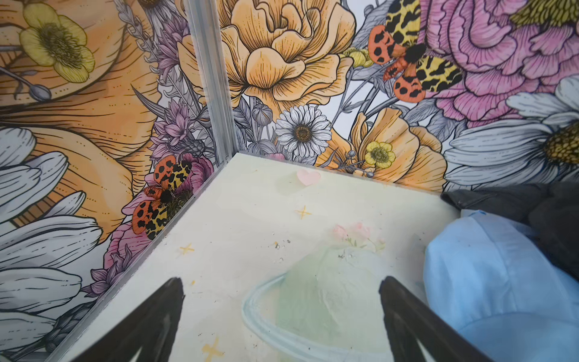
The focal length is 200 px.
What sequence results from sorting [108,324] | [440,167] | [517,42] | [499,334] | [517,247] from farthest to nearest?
[440,167]
[517,42]
[108,324]
[517,247]
[499,334]

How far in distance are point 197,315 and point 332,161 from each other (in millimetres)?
367

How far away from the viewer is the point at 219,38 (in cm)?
39.8

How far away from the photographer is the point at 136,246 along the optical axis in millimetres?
347

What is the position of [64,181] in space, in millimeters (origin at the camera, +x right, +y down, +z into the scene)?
(-254, 8, 236)

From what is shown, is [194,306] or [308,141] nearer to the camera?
[194,306]

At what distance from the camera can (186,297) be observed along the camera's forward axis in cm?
26.2

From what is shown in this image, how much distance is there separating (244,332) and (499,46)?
48.3 centimetres

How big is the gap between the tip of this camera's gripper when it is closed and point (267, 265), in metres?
0.21

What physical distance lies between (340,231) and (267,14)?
36.8cm

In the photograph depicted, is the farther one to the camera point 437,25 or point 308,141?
point 308,141

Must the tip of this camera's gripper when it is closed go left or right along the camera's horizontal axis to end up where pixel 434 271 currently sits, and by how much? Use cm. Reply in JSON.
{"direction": "right", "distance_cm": 17.3}

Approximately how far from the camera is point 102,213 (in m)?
0.28

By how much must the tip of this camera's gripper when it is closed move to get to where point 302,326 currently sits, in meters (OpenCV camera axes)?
(0.024, 0.116, 0.145)

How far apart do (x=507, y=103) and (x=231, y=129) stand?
51.1 cm

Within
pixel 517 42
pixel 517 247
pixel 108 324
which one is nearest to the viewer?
pixel 517 247

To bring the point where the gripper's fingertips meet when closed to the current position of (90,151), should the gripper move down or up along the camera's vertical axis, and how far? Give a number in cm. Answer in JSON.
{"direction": "up", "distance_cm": 7.8}

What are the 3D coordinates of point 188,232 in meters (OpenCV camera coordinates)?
(-0.155, 0.089, 0.336)

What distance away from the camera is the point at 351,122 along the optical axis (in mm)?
408

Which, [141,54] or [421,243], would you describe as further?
[421,243]

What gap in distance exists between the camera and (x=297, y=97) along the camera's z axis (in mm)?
417

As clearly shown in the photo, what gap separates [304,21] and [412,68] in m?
0.19

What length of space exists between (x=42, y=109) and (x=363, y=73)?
0.43 meters

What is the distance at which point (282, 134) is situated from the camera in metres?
0.48

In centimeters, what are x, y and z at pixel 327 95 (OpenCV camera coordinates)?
(8.7, -14.4, 39.5)

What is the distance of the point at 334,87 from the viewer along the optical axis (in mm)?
383

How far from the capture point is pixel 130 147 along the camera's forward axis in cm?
30.4
